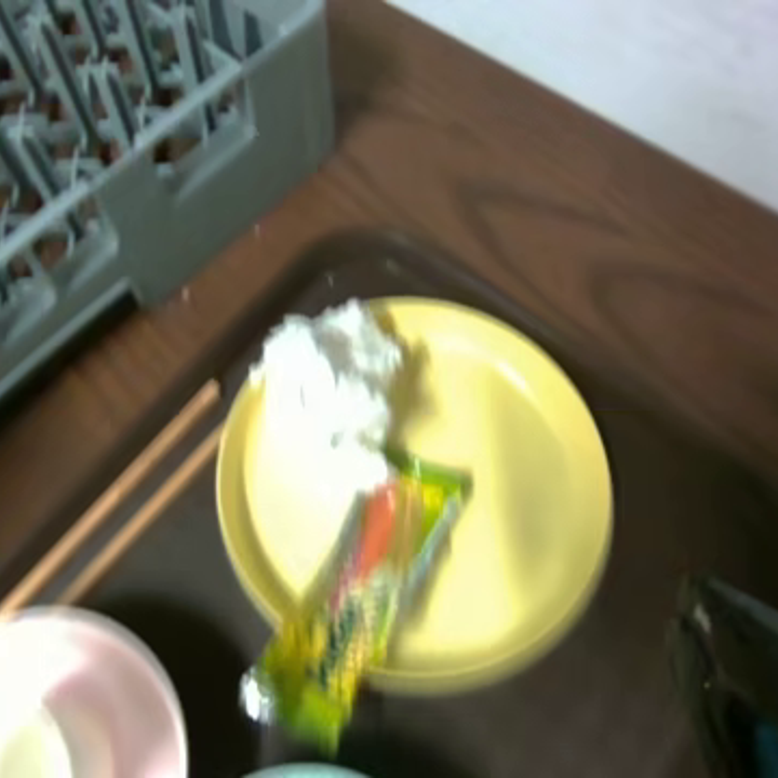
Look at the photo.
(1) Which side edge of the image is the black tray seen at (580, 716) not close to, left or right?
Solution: left
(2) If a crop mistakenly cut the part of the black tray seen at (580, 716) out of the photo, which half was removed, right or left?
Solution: right
